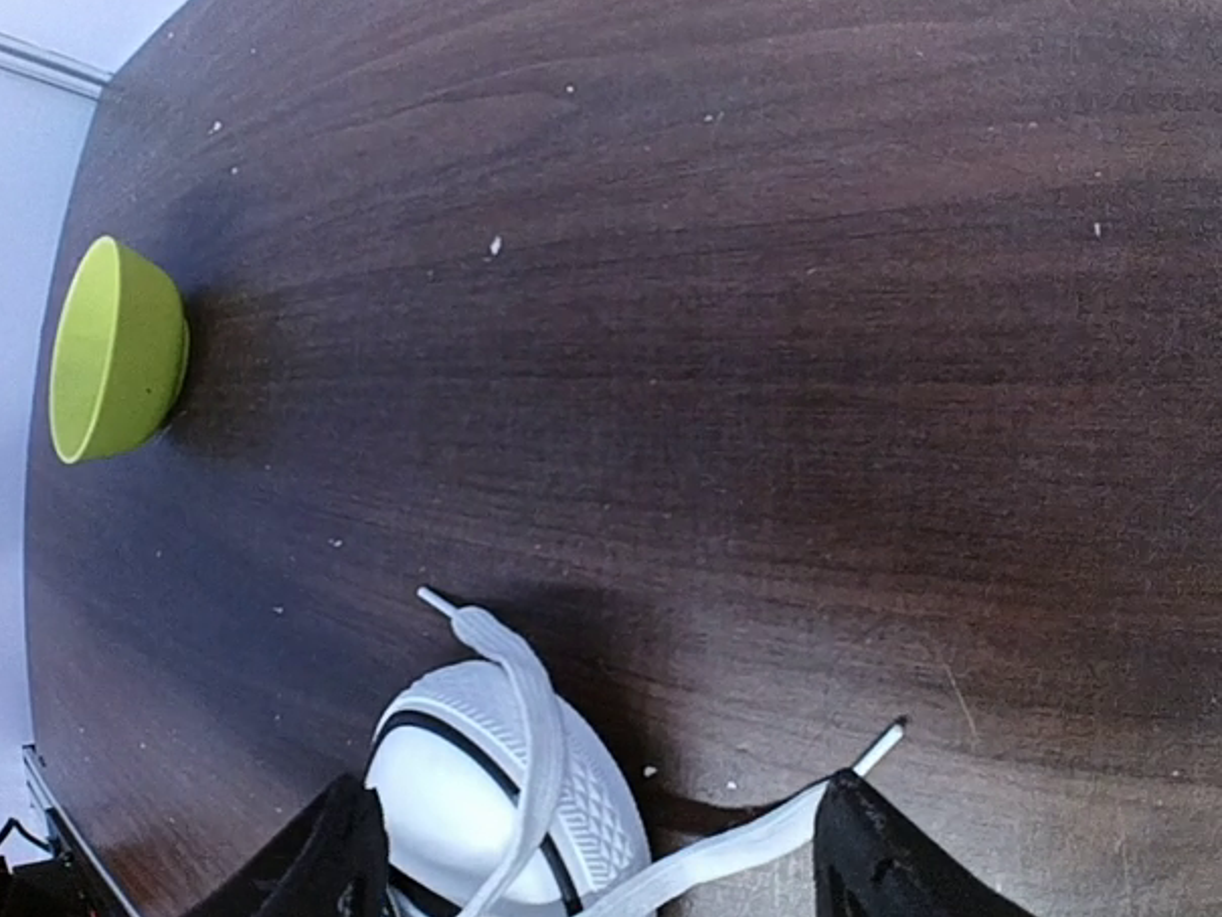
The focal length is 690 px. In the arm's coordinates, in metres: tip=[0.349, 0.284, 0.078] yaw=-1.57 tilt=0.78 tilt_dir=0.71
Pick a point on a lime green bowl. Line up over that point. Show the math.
Lime green bowl: pixel (122, 328)
Spot straight below the gripper: (749, 719)
Offset right in the image ≈ -0.242 m
Offset up in the image ≈ 0.131 m
Image right, in the arm's axes = (cos(yaw), sin(yaw)) = (cos(-1.57), sin(-1.57)) = (0.001, -1.000)
Image up, in the arm's axes = (-sin(yaw), cos(yaw)) = (1.000, 0.001)
Move = offset right * image right + offset up * image up = -0.242 * (0.001, -1.000) + 0.131 * (1.000, 0.001) = (0.131, 0.242) m
Target = tip + move = (0.349, 0.284) + (0.131, 0.242) = (0.480, 0.526) m
Length of the move = sqrt(0.131^2 + 0.242^2) = 0.275 m
Lined up before moving (within 0.02 m)? 0.275 >= 0.02, so no
